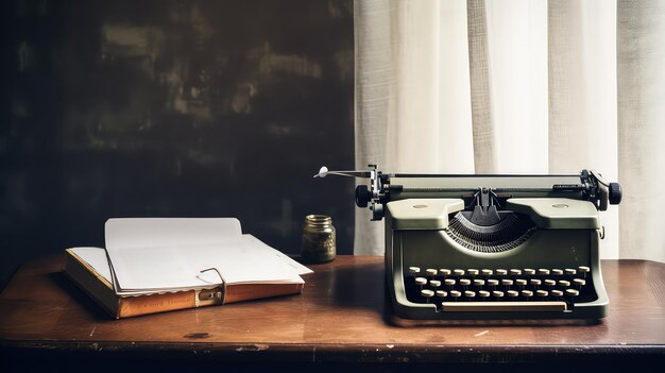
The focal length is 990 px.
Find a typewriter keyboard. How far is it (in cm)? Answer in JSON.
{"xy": [500, 289], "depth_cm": 131.9}
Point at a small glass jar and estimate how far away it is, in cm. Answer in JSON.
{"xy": [318, 239], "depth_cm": 154.4}
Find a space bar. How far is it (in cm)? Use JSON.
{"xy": [502, 306], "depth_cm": 124.7}
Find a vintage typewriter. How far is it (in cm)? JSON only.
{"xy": [490, 243], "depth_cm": 135.2}
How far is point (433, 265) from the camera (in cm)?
129.9
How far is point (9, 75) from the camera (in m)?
1.684
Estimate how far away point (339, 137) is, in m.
1.731
